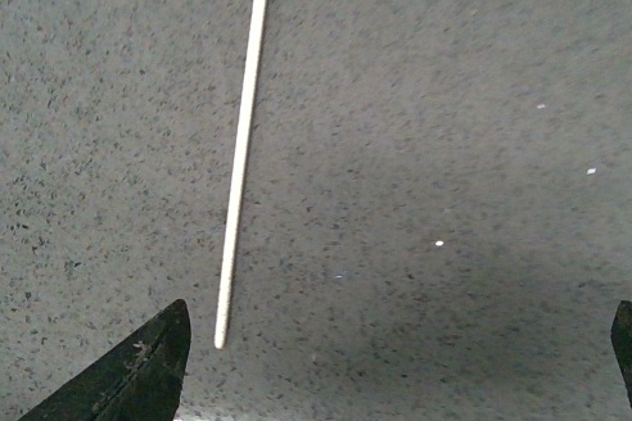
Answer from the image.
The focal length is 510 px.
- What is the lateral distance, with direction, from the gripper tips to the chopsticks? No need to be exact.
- left: 0.06 meters
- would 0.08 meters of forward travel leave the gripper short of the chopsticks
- yes
